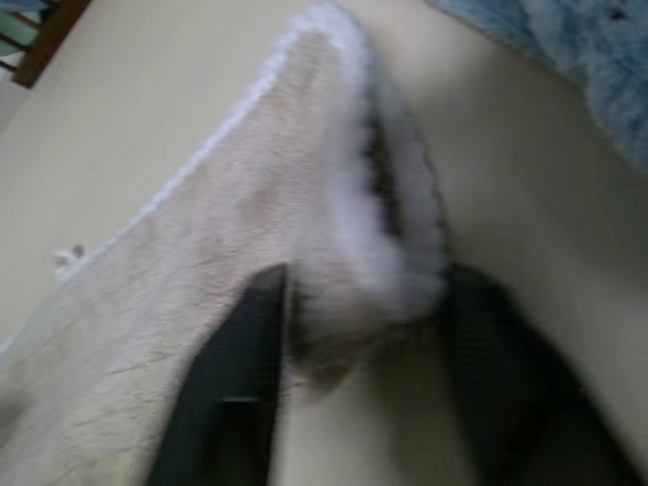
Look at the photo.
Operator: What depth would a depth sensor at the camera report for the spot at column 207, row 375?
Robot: 2.6 inches.
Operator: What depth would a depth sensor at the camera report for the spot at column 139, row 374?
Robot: 5.1 inches.
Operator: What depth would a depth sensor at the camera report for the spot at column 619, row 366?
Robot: 2.7 inches.
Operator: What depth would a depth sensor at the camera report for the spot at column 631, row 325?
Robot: 2.7 inches.
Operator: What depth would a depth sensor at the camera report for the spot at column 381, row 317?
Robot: 2.9 inches.
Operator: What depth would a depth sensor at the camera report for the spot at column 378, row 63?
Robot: 4.2 inches.
